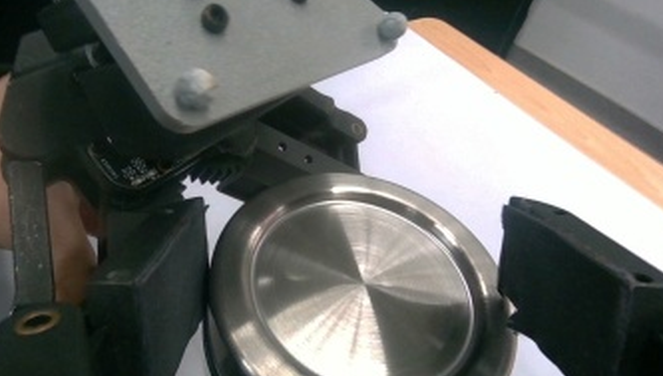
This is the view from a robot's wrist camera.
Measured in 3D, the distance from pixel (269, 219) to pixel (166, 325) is 3 cm.
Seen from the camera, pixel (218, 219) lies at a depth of 32 cm.
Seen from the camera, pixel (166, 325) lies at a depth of 7 cm.
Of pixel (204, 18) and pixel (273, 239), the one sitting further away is pixel (273, 239).
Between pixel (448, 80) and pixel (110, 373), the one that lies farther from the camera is pixel (448, 80).
